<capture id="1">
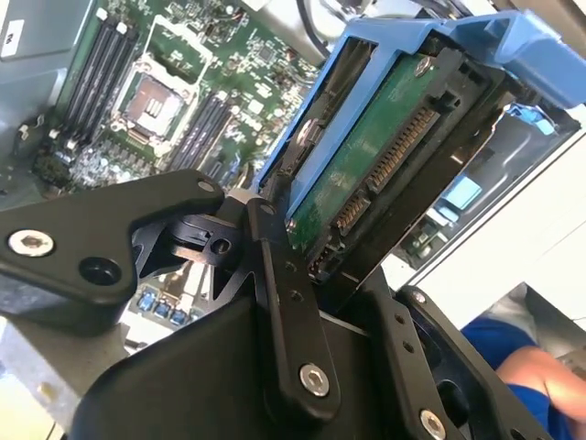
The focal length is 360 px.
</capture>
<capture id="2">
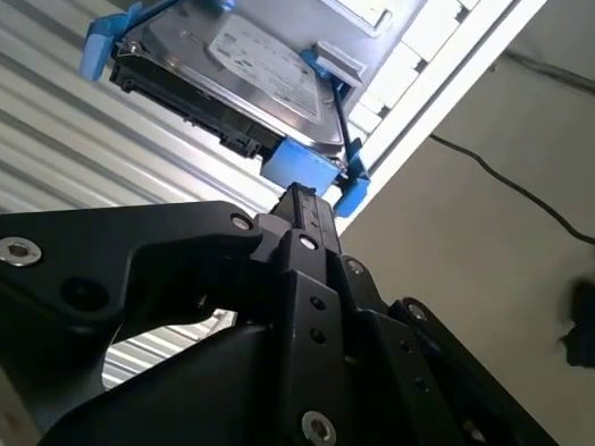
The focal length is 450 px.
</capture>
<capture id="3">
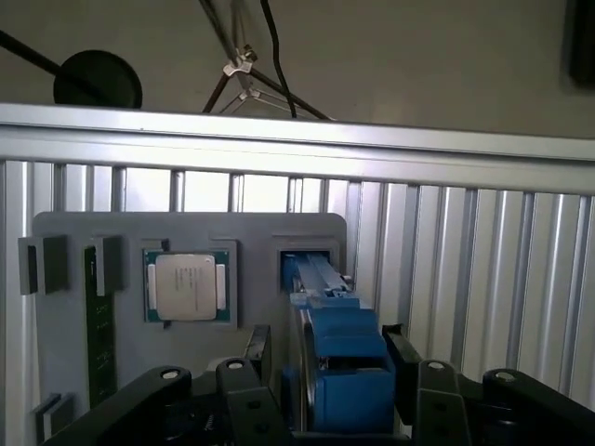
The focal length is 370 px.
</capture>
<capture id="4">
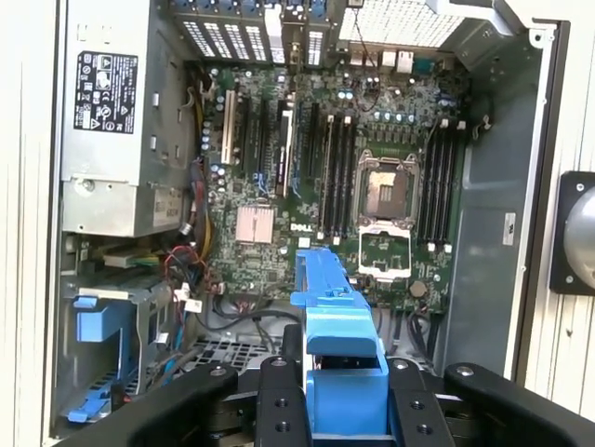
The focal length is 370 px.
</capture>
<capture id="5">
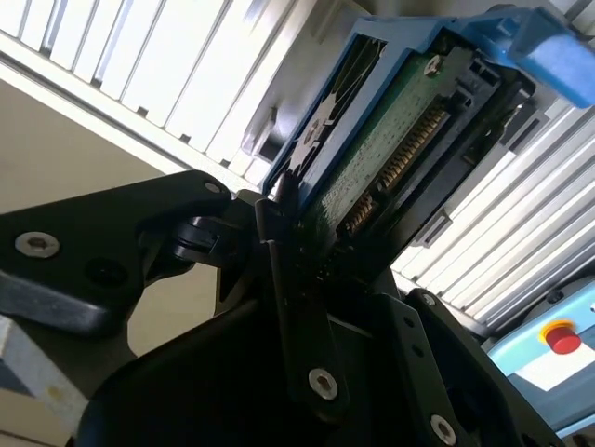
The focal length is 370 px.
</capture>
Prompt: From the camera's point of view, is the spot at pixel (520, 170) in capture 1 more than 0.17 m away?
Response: yep

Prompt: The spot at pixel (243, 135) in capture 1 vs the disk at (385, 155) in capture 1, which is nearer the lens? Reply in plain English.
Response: Pretty sure it's the disk at (385, 155) in capture 1.

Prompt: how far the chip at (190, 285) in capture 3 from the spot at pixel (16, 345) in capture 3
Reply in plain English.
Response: Best guess: 0.134 m.

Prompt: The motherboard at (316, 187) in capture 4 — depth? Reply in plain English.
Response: About 0.455 m.

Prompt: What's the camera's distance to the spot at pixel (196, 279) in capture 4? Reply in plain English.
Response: Depth: 0.431 m.

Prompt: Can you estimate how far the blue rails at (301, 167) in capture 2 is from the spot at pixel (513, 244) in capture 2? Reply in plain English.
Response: My estimate is 1.387 m.

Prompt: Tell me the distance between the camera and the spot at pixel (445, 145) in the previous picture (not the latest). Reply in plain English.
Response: Close to 0.450 m.

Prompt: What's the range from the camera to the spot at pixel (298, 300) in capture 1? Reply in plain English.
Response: The spot at pixel (298, 300) in capture 1 sits about 0.086 m away.

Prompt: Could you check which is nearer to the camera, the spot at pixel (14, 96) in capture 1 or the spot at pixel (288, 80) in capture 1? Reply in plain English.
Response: The spot at pixel (14, 96) in capture 1 is the nearer one.

